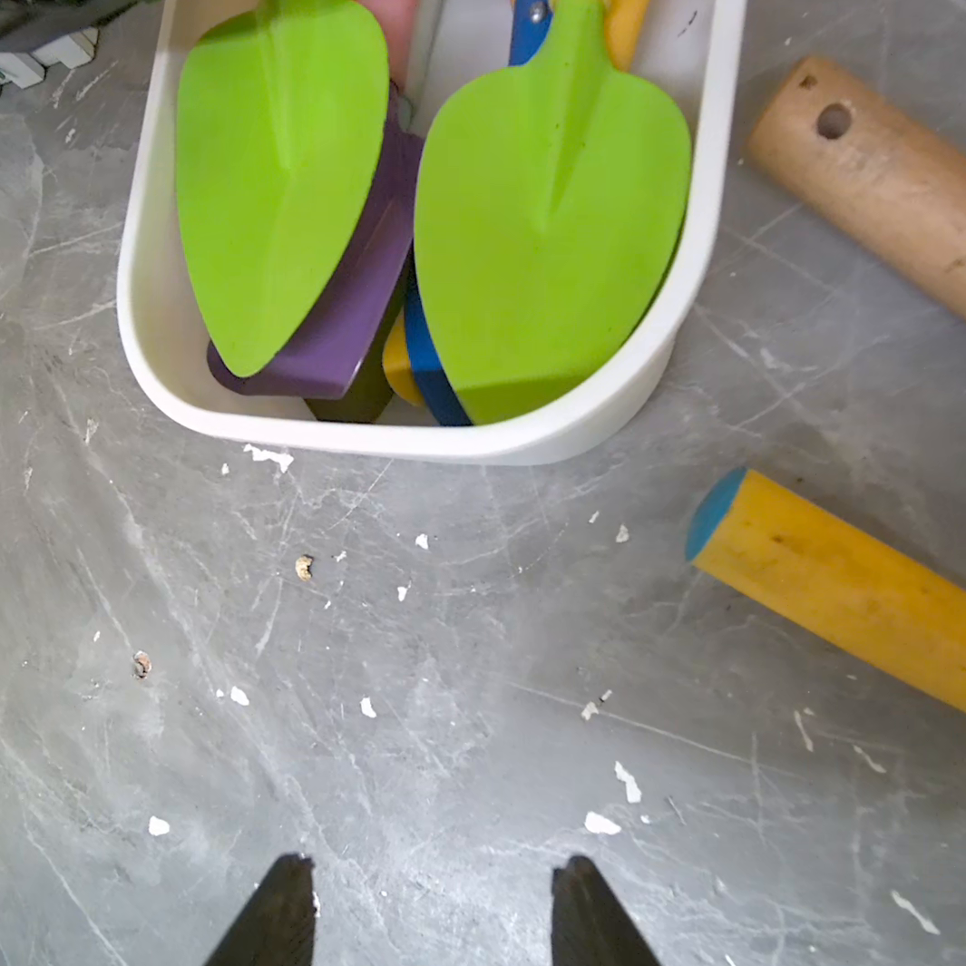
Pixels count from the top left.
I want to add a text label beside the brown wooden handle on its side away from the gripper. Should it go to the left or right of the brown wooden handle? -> Right
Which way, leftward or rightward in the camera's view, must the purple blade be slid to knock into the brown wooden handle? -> Rightward
